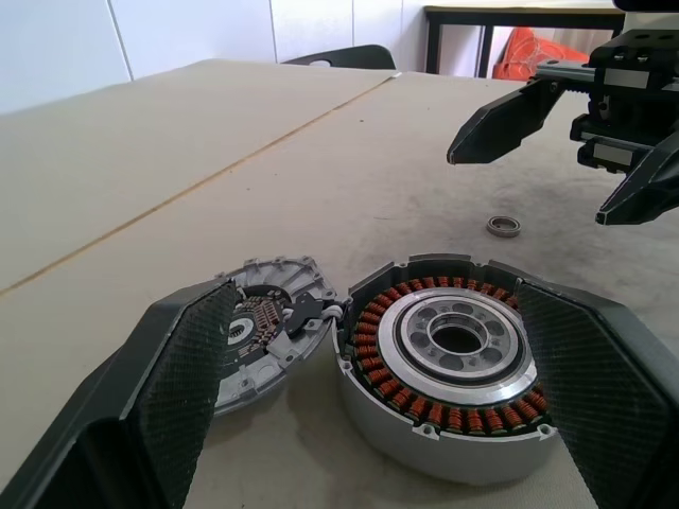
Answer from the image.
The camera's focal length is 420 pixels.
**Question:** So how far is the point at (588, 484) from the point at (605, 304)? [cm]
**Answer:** 3.2

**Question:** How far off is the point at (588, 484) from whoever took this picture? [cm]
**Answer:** 7.5

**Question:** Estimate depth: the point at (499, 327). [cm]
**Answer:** 16.0

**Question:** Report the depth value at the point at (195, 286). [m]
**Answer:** 0.089

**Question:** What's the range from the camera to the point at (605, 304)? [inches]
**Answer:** 3.0

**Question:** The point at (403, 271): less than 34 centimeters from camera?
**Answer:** Yep

